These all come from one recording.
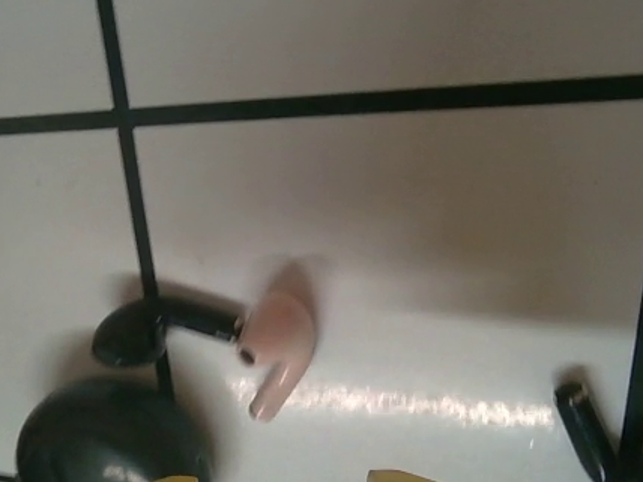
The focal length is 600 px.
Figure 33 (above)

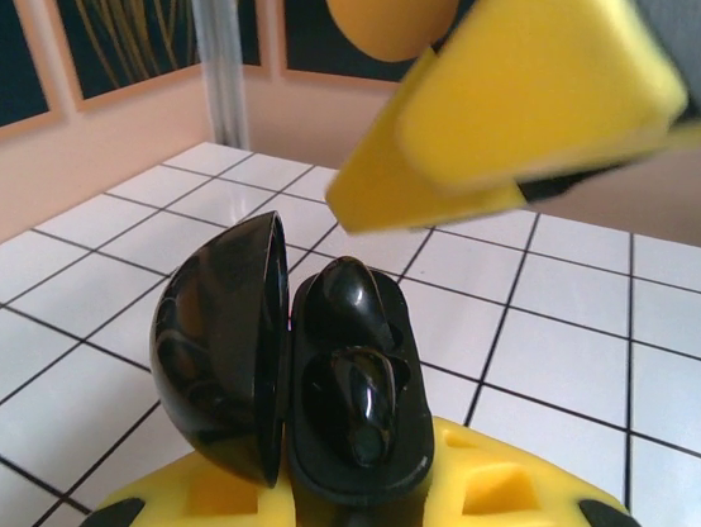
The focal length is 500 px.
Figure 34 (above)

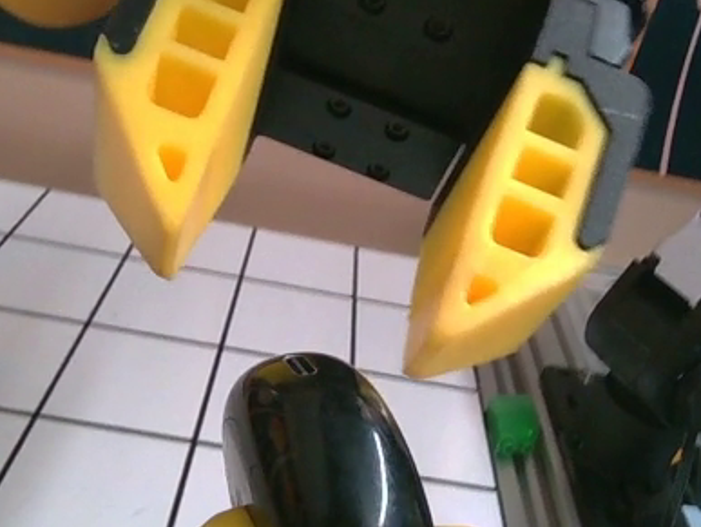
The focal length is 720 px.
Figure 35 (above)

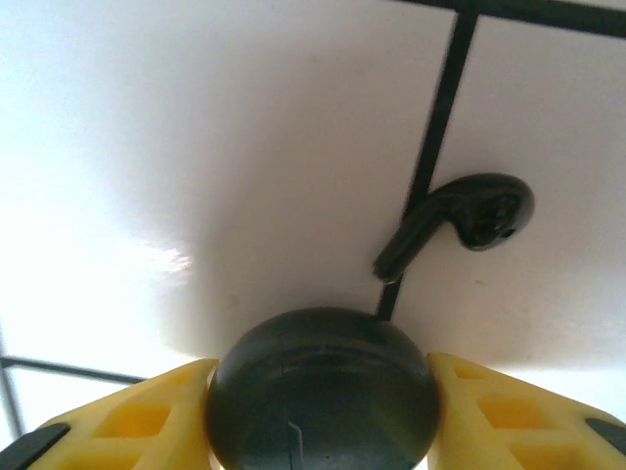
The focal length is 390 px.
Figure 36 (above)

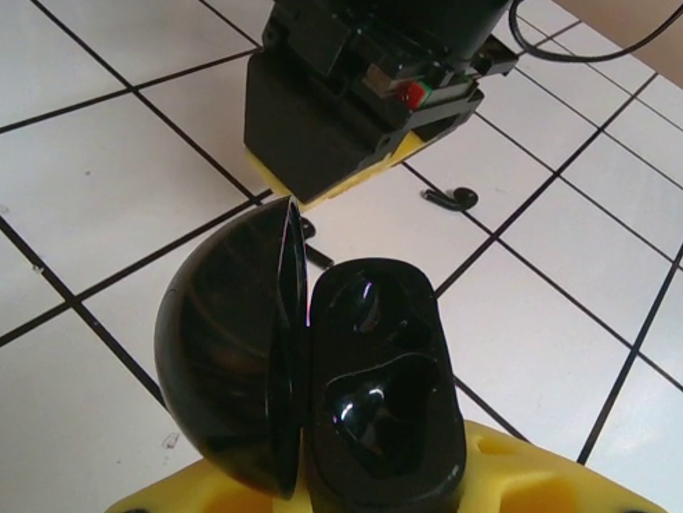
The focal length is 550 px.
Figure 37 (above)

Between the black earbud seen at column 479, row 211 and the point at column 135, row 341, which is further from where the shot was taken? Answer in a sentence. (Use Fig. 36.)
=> Between the black earbud seen at column 479, row 211 and the point at column 135, row 341, the one that lies farther from the camera is the point at column 135, row 341.
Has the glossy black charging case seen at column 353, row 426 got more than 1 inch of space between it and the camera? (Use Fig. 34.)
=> yes
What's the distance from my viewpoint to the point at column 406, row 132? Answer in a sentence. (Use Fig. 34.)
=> Measured from the camera, the point at column 406, row 132 is 3.3 inches away.
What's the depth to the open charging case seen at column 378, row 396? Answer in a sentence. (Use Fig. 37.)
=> The z-distance from the camera to the open charging case seen at column 378, row 396 is 3.0 inches.
